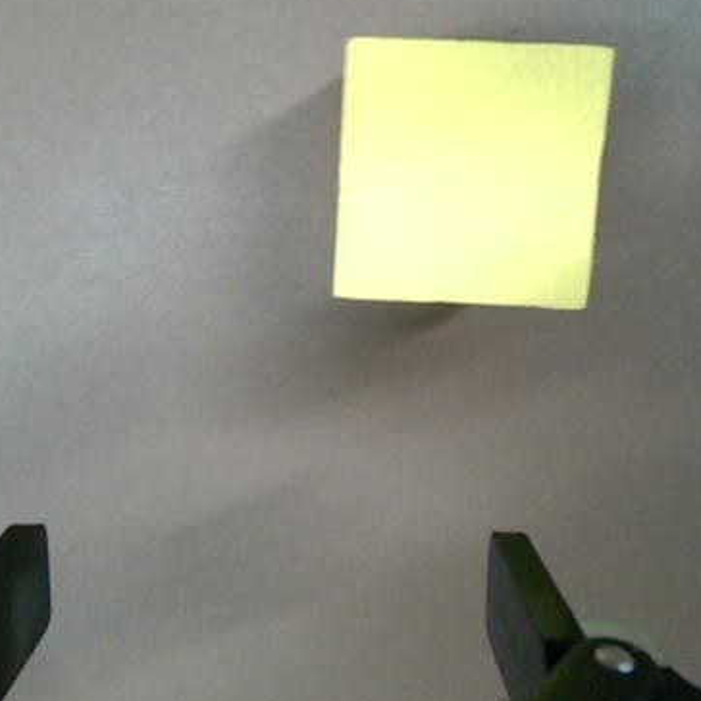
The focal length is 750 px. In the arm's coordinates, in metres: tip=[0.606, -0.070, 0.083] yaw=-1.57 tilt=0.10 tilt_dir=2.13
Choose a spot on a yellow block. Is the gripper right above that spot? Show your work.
Yellow block: pixel (470, 139)
Where the gripper would land: (307, 434)
Error right in the picture ≈ 0.046 m
Error up in the picture ≈ 0.093 m
Picture right, in the arm's axes = (cos(yaw), sin(yaw)) = (cos(-1.57), sin(-1.57)) = (0.001, -1.000)
Picture up, in the arm's axes = (-sin(yaw), cos(yaw)) = (1.000, 0.001)
Move = error right × picture right + error up × picture up = 0.046 × (0.001, -1.000) + 0.093 × (1.000, 0.001) = (0.093, -0.046) m
Target = tip + move = (0.606, -0.070) + (0.093, -0.046) = (0.699, -0.116) m
Distance to move = √(0.093² + (-0.046)²) = 0.104 m
Lined up (within 0.02 m)? 0.104 ≥ 0.02, so no
